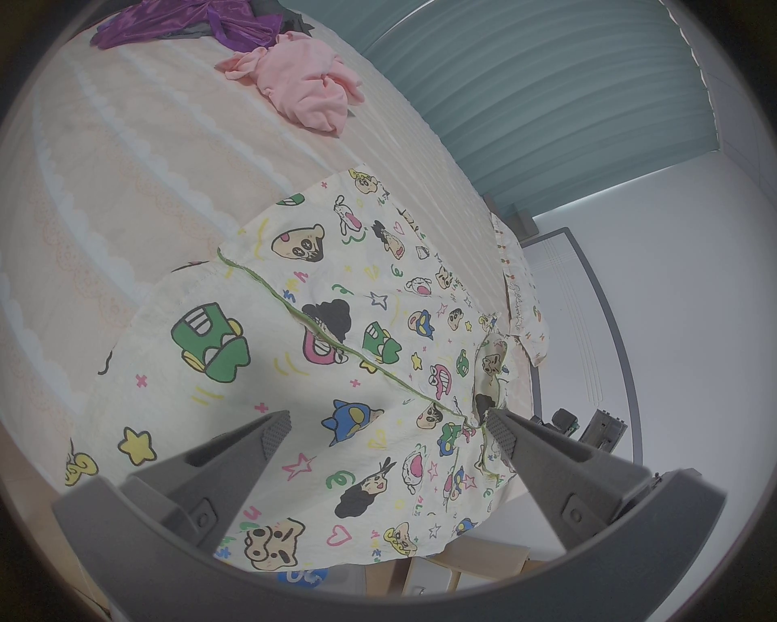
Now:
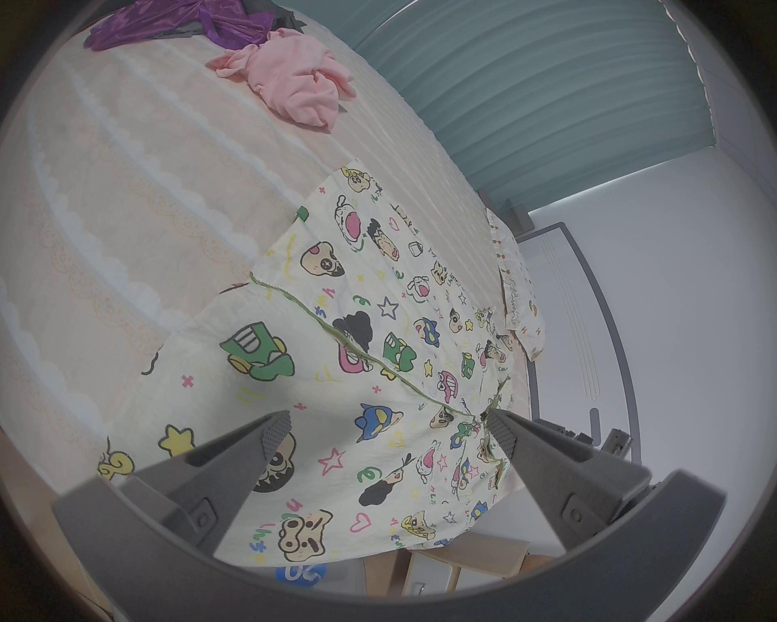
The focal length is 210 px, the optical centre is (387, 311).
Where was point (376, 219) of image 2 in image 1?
[381, 221]
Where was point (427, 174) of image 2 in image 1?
[433, 178]
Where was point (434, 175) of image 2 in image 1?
[439, 180]
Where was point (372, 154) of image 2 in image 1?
[379, 159]
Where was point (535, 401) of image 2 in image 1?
[537, 407]
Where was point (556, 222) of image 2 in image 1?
[561, 227]
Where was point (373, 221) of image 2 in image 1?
[377, 223]
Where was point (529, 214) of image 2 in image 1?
[534, 219]
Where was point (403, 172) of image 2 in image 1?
[409, 177]
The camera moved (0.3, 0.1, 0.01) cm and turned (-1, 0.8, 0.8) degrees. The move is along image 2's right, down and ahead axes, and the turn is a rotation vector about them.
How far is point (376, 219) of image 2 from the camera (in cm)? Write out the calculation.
Match in image 1: (381, 221)
Lens distortion: small
Without the rotation = (381, 221) rotated by (1, -0.8, -0.8) degrees = (377, 217)
Disparity in y = 217 − 219 = -2 px, too small to triangulate
Depth by eye ≈ 26.6 cm
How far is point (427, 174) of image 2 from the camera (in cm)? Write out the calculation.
Match in image 1: (433, 178)
Lens distortion: too large to triangulate
Depth by eye ≈ 52.2 cm
